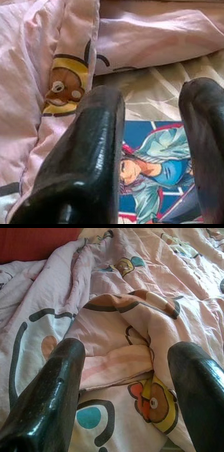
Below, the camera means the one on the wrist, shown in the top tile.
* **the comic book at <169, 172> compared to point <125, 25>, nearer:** the comic book at <169, 172>
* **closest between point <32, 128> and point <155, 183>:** point <155, 183>
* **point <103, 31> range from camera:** 31.4 centimeters
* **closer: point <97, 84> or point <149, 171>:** point <149, 171>
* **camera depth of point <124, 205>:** 23.7 centimeters
